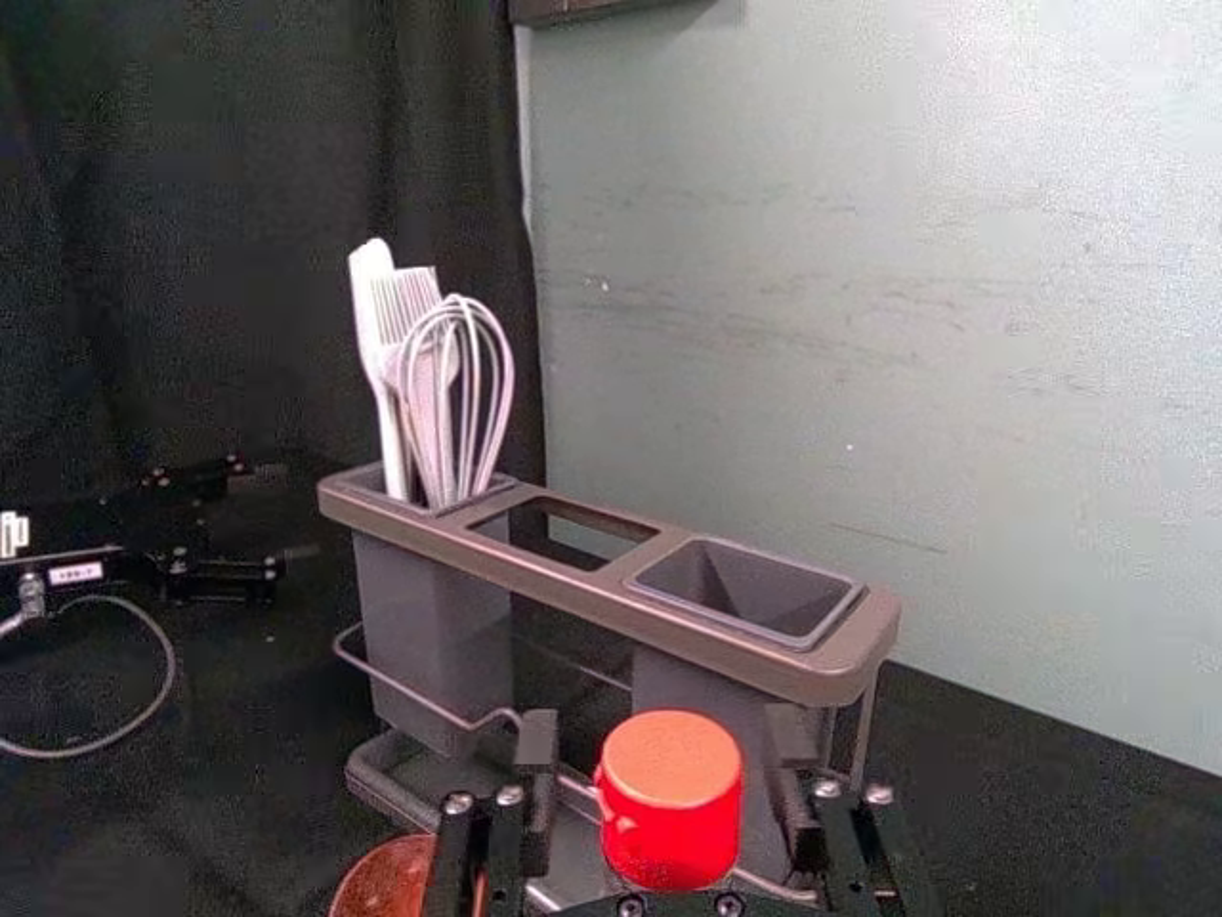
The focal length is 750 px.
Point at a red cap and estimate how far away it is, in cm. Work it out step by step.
Location: (669, 778)
Edge pixels: (600, 800), (739, 800)
Size in pixels = 739 − 600 = 139 px
Physical size ≈ 2.7 cm
Distance from the camera = focal length × physical size / size in pixels = 750 × 2.7 / 139 = 14.6 cm
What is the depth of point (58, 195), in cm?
67.3
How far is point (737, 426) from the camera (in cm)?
85.3
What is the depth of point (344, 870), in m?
0.327
